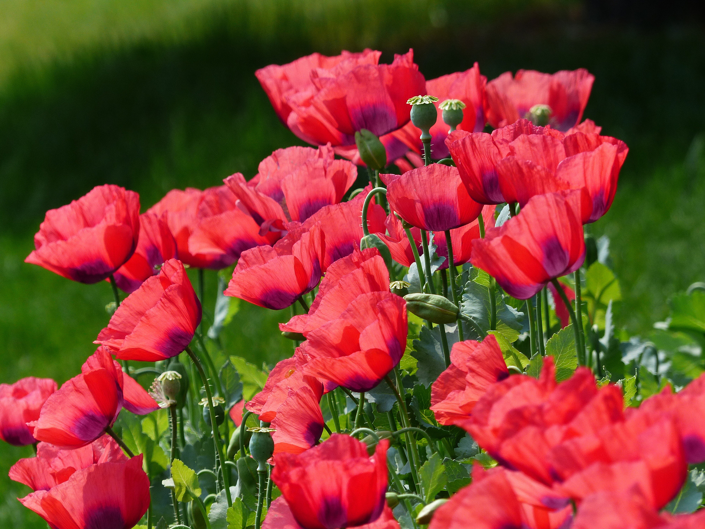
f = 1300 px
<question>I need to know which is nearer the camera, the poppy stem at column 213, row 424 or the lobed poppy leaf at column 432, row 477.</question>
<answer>lobed poppy leaf</answer>
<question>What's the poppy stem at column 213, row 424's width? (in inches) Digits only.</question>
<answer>0.2</answer>
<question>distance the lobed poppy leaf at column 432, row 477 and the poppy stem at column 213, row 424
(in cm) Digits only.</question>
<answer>30.5</answer>
